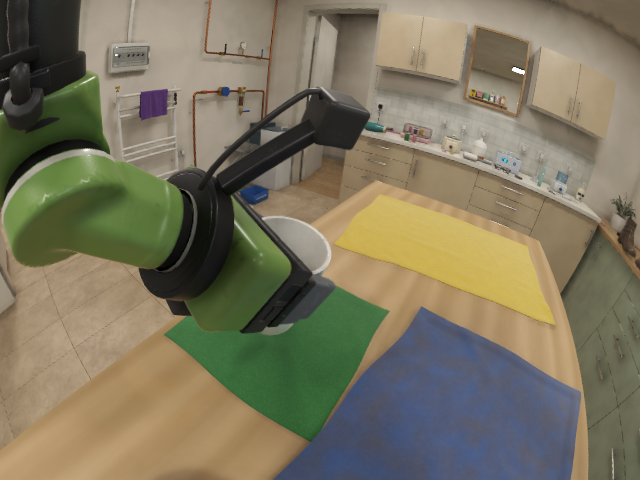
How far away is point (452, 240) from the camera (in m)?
0.528

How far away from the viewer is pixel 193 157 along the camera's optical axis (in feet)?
7.503

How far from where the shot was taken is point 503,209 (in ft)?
5.425

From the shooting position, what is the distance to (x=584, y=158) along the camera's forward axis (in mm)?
1435

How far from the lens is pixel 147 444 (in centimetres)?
15.3

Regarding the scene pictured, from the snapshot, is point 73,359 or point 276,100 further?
point 276,100

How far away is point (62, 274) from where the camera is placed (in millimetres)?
1350

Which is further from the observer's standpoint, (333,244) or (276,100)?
(276,100)

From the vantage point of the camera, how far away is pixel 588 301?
1.179m

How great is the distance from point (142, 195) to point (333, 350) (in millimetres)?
248

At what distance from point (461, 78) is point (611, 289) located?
1955 mm

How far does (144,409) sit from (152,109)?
2.045 meters

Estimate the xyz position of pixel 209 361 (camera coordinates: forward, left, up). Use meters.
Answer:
(0.243, 0.113, -0.124)

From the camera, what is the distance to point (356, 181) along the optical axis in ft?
7.208

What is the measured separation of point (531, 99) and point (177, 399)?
2.447 meters

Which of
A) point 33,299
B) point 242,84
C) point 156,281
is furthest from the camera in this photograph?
point 242,84

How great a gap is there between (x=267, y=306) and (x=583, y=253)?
238.9 cm

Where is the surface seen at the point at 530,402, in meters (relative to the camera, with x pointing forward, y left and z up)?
(0.208, -0.245, -0.189)

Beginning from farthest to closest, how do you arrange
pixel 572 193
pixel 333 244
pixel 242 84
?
pixel 242 84, pixel 572 193, pixel 333 244

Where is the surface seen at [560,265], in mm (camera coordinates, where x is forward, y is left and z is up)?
(1520, -1874, -199)

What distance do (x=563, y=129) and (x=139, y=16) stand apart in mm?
3440

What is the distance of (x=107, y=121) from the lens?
1415 millimetres

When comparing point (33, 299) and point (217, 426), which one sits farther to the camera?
point (33, 299)
